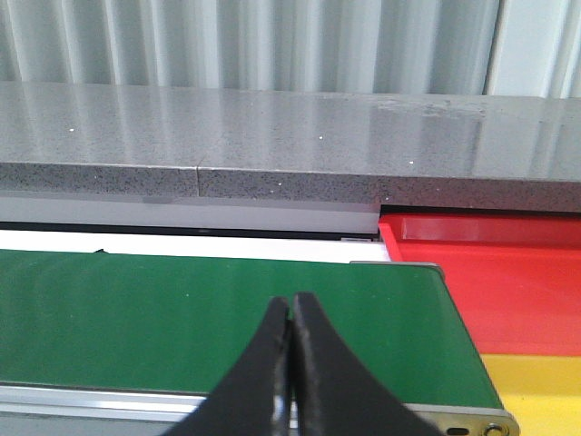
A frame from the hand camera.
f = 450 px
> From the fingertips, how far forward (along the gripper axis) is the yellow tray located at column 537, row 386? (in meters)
About 0.172 m.
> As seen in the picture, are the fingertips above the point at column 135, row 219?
No.
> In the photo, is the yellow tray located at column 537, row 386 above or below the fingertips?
Below.
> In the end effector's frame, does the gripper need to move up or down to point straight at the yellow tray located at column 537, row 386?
Down.
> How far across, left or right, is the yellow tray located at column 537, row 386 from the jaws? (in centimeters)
18.3 cm right.
